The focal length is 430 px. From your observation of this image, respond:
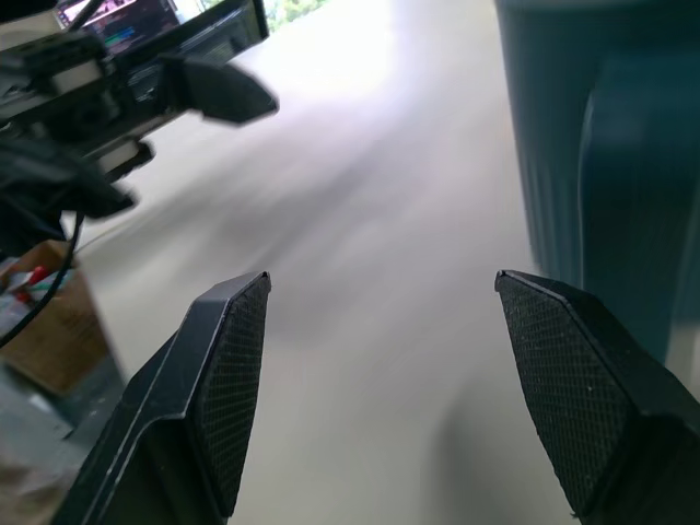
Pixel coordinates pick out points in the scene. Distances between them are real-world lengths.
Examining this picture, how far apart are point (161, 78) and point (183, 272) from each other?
11.2 cm

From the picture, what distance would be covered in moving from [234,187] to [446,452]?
0.247 meters

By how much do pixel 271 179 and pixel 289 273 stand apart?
0.353 feet

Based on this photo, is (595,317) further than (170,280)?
No

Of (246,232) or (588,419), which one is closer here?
(588,419)

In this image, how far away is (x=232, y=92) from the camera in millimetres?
194

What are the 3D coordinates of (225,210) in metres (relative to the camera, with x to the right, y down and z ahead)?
(-0.082, -0.036, 0.298)

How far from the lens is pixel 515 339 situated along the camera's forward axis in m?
0.093

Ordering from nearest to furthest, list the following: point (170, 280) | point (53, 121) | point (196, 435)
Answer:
point (196, 435)
point (53, 121)
point (170, 280)

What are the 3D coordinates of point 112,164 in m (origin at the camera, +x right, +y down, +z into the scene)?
(-0.111, -0.047, 0.204)

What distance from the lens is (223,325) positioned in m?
0.071

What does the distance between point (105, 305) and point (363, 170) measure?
0.182 m

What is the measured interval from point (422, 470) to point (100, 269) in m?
0.270

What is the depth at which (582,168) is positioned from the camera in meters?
0.073

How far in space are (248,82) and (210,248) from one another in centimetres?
11.5

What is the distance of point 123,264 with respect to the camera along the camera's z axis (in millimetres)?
297

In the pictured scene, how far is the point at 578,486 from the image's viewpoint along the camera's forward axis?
0.222ft

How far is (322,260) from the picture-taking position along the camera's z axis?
22.0 cm

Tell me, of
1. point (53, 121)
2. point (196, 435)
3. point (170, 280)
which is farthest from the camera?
point (170, 280)

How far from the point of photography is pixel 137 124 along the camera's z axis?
205 millimetres

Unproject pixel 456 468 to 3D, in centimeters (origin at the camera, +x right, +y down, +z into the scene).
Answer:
(3.2, 5.9, 12.2)

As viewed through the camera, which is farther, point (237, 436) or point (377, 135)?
point (377, 135)

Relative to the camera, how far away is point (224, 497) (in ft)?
0.218
